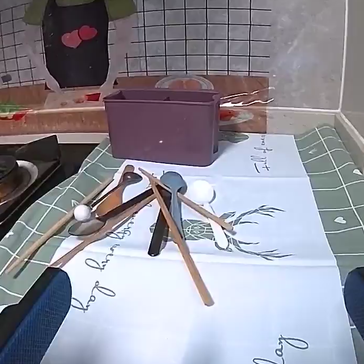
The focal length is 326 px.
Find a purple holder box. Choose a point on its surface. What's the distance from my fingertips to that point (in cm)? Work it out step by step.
Where the fingertips would meet: at (211, 264), depth ≈ 12.9 cm
Purple holder box: at (163, 128), depth ≈ 50.1 cm
Ahead = object depth − fingertip depth = 50.1 − 12.9 = 37.2 cm
Right of the fingertips ≈ -7.2 cm
Down from the fingertips ≈ -10.9 cm
Straight-line distance = √(ahead² + right² + down²) = √(37.2² + (-7.2)² + (-10.9)²) = 39.4 cm
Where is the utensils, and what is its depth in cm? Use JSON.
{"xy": [159, 235], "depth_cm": 35.3}
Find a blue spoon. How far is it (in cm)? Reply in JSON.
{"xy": [170, 183], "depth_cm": 44.1}
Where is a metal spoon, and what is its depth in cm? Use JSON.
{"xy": [86, 228], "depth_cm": 35.8}
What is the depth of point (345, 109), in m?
0.567
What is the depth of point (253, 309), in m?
0.265
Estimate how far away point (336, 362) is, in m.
0.209
